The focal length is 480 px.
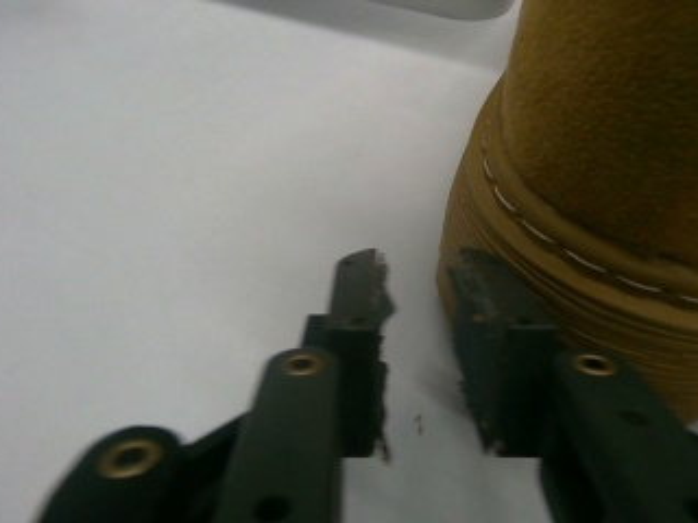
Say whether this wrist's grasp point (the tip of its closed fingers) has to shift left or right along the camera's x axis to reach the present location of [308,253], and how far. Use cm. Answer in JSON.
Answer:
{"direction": "left", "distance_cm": 2.8}

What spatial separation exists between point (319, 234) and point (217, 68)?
0.115 metres

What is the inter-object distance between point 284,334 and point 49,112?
157 mm

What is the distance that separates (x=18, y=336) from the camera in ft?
0.467

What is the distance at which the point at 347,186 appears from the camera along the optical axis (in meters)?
0.171

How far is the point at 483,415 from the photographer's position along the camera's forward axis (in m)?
0.078

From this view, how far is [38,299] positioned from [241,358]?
6.9cm

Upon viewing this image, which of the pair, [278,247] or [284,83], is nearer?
[278,247]

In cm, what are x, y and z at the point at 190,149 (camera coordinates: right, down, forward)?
(-6.1, -4.4, 18.9)

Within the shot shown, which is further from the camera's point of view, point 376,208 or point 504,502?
point 376,208

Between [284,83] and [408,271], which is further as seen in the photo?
[284,83]

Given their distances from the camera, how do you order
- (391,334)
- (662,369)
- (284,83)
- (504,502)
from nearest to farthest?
(662,369)
(504,502)
(391,334)
(284,83)

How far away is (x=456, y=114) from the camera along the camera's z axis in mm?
192

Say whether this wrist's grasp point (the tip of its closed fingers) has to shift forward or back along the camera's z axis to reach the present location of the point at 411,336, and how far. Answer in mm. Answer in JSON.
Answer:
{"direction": "forward", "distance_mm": 22}

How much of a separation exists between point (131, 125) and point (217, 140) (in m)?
0.040

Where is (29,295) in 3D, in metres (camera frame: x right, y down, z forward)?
(-0.098, 0.010, 0.151)

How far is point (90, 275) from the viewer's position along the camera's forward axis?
0.154m

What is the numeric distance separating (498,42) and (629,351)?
0.630 ft

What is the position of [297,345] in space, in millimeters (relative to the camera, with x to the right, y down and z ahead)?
(-14, 24, 135)

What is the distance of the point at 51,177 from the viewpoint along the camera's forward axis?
18.4cm

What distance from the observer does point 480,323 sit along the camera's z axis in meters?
0.077

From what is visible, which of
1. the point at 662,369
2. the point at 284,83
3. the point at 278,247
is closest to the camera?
the point at 662,369

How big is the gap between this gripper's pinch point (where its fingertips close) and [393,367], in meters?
0.028

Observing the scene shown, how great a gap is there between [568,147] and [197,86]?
17.7 cm

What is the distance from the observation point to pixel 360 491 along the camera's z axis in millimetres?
111

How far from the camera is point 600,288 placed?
7.6 cm

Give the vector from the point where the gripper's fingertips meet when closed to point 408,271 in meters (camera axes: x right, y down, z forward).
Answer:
(0.003, -0.003, 0.036)
